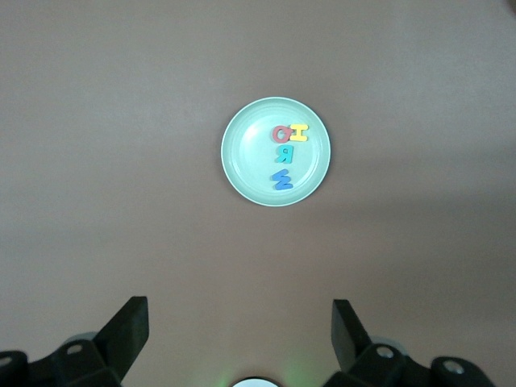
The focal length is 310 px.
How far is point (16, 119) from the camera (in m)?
0.597
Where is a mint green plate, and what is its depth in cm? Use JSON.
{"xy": [250, 149], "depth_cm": 59.0}
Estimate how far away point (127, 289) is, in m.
0.664
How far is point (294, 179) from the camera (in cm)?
59.6
